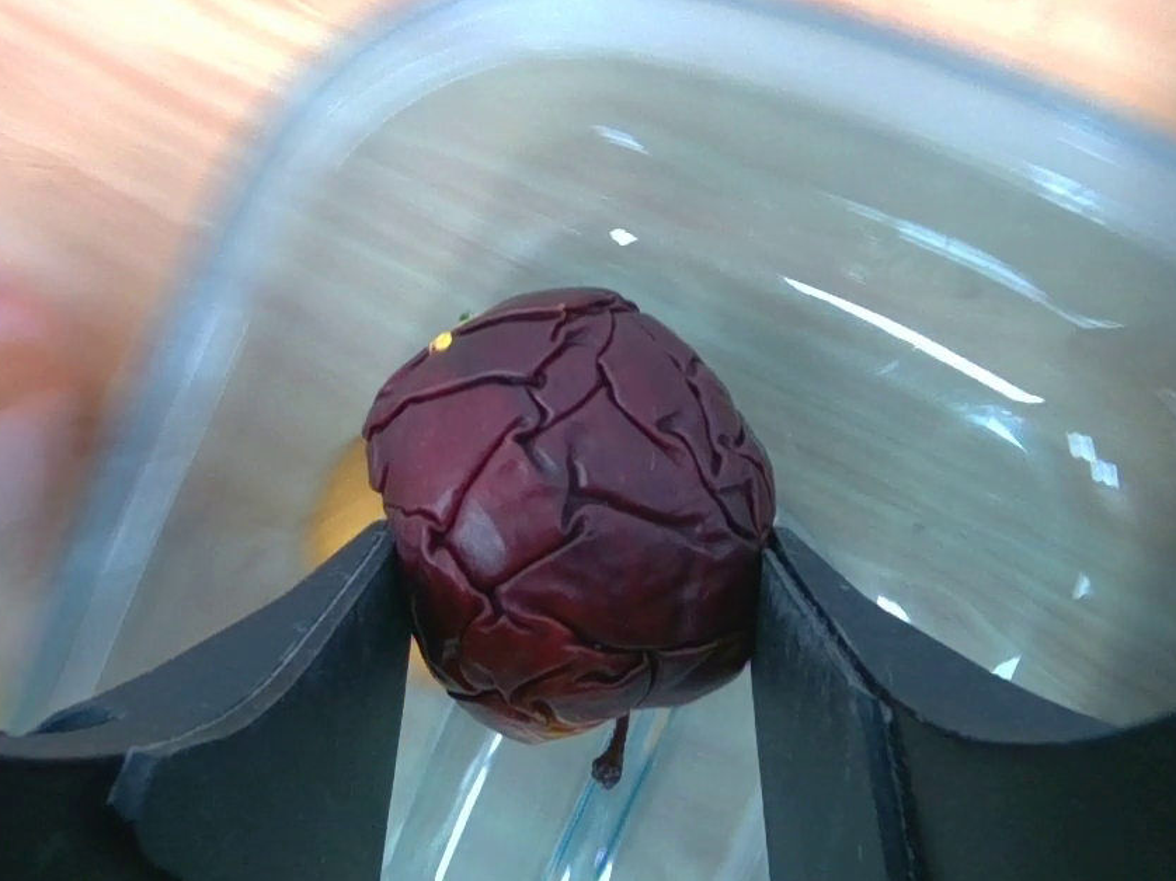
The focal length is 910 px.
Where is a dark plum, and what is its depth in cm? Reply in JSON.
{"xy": [569, 470], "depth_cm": 12.0}
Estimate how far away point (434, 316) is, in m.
0.271
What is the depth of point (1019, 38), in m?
0.247
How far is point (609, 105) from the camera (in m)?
0.265
